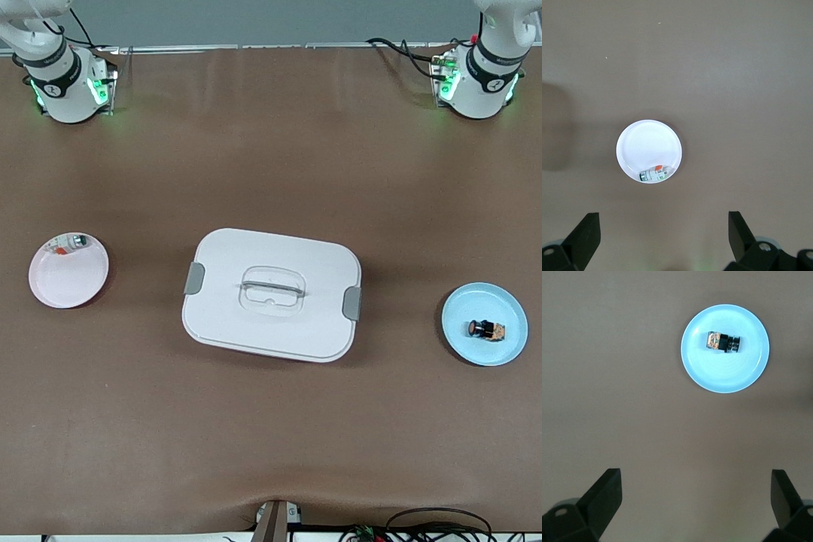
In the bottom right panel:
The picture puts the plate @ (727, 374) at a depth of 560 millimetres.
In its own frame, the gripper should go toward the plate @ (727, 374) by 42 millimetres right and 54 millimetres up.
